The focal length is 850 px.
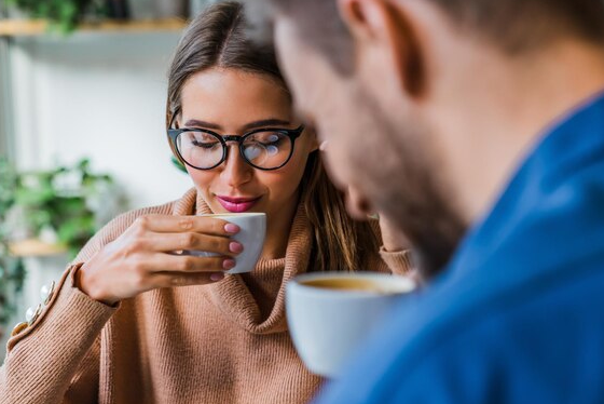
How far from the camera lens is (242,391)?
1.42 metres

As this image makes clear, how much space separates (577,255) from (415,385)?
4.2 inches

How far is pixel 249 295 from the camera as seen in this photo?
56.3 inches

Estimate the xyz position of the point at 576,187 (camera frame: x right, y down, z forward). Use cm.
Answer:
(15, -1, 47)

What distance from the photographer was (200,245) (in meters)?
1.16

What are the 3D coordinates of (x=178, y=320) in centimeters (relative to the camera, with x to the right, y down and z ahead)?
(-22, 21, 148)

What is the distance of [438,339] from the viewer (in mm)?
432

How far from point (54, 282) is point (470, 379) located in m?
1.02

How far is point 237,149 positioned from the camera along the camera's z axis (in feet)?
4.33

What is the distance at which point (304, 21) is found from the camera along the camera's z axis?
0.59 meters

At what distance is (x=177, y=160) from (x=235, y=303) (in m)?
0.27

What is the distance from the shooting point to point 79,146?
374 centimetres

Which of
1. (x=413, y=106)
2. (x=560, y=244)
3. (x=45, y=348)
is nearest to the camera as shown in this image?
(x=560, y=244)

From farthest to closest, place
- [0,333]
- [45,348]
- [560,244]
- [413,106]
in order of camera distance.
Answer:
1. [0,333]
2. [45,348]
3. [413,106]
4. [560,244]

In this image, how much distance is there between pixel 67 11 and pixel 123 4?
9.6 inches

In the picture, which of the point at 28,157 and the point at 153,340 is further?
the point at 28,157

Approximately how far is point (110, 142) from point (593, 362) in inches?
136

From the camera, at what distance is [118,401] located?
4.71 ft

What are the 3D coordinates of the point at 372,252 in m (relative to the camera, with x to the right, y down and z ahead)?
(0.13, 0.09, 1.53)

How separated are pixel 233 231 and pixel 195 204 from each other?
1.22ft

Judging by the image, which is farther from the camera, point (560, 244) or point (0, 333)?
point (0, 333)

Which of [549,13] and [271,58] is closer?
[549,13]

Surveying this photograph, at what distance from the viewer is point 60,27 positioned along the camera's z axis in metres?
3.41
